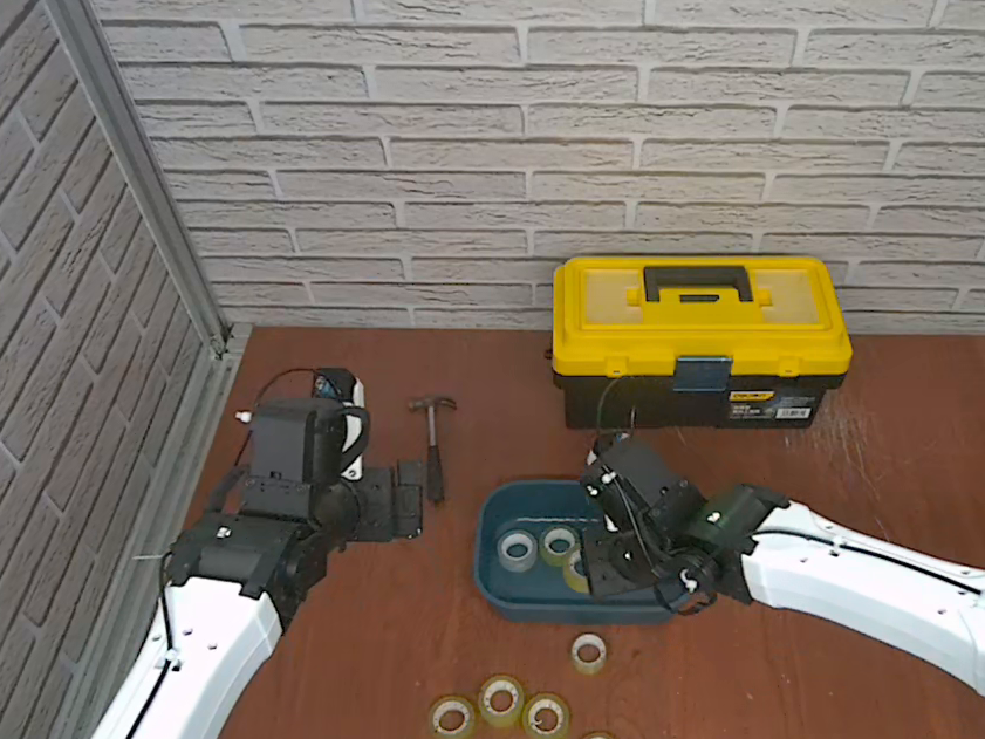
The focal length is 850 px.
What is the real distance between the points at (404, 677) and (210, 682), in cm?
45.9
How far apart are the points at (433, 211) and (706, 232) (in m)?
0.364
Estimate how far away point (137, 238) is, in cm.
106.4
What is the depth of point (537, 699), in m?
0.880
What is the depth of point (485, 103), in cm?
100.0
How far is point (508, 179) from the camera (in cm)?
107.3
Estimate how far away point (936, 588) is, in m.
0.517
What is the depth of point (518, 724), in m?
0.874
